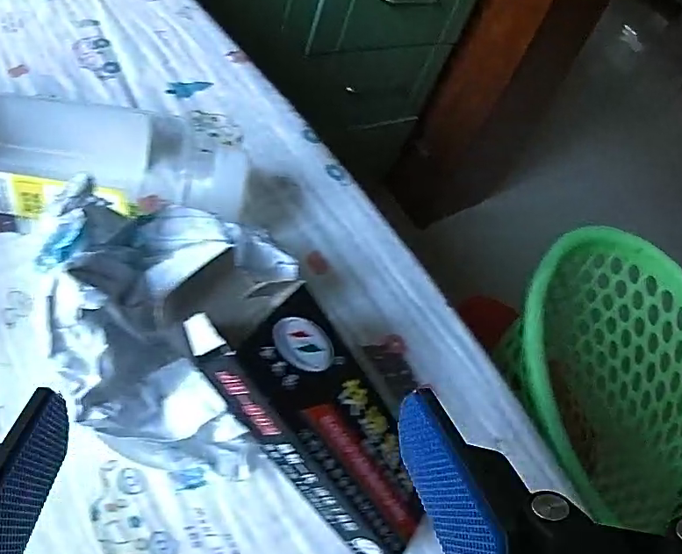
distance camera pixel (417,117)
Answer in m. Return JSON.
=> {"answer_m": 1.228}
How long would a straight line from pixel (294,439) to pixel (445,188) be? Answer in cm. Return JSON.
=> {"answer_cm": 123.4}
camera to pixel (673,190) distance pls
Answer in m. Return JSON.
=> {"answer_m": 2.153}
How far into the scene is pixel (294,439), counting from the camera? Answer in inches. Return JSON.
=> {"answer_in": 6.8}
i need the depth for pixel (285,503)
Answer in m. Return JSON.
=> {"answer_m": 0.207}
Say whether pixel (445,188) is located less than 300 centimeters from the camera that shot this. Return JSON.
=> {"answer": true}
